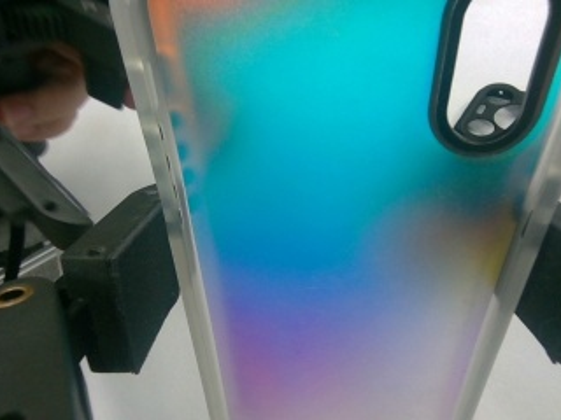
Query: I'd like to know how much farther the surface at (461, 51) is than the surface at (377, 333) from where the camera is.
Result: about 25.2 centimetres
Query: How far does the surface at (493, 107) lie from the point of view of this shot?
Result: about 26.0 centimetres
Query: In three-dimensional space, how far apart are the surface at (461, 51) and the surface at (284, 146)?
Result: about 33.7 centimetres
